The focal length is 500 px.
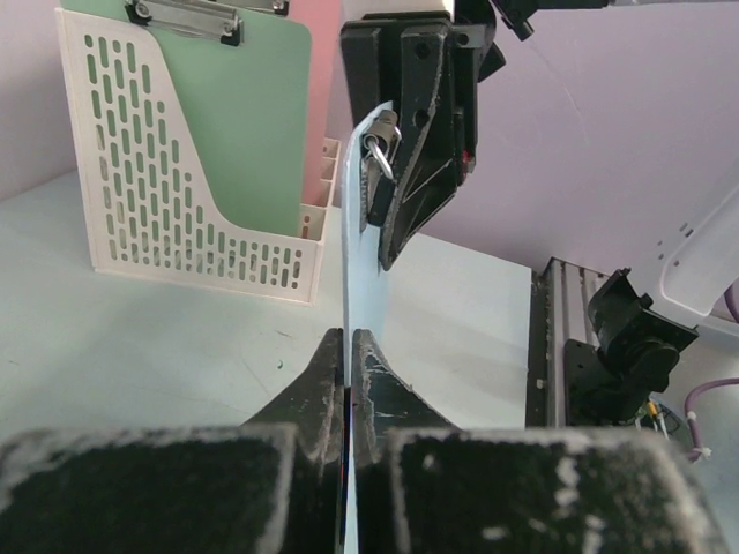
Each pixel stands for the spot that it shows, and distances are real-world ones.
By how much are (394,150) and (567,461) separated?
24.4cm

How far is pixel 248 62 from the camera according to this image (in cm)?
42.5

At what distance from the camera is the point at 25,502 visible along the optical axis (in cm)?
3.1

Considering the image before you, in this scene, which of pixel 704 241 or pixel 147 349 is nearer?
pixel 704 241

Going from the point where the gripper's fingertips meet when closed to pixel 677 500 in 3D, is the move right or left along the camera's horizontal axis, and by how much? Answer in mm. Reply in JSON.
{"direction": "right", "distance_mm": 25}

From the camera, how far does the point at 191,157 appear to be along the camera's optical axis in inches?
19.13

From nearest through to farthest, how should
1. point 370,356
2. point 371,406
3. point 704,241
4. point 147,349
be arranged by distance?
1. point 371,406
2. point 370,356
3. point 704,241
4. point 147,349

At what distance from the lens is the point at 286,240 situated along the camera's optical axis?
53.7 cm

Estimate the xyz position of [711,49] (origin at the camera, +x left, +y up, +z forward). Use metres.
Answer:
(-0.416, 0.277, 0.608)

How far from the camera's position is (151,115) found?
1.517ft

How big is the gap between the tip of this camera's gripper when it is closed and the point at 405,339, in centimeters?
42.8

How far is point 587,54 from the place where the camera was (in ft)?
2.131

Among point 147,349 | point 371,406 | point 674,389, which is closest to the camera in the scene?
point 371,406

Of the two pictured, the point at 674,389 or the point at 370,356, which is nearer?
the point at 370,356

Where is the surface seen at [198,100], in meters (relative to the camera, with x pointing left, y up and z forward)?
(0.159, 0.163, 0.455)

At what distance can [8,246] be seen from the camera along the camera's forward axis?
1.859 ft

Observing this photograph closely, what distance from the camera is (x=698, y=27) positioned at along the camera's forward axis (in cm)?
60.1

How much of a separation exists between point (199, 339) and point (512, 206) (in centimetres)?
51.4

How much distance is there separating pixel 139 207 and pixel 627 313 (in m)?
0.493

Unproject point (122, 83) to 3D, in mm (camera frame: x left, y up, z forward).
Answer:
(224, 176, 444)

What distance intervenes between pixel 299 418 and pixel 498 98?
71.2cm

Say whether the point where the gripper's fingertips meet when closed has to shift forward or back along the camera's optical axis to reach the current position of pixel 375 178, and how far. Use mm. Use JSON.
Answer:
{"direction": "forward", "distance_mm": 115}

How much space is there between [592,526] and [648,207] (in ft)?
2.631

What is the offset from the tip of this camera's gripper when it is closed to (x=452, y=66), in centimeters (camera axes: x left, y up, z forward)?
(-4.9, 13.2, 11.9)

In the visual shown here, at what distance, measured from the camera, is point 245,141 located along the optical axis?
18.85 inches

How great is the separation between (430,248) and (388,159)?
49.1cm

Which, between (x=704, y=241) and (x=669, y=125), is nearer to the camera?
(x=704, y=241)
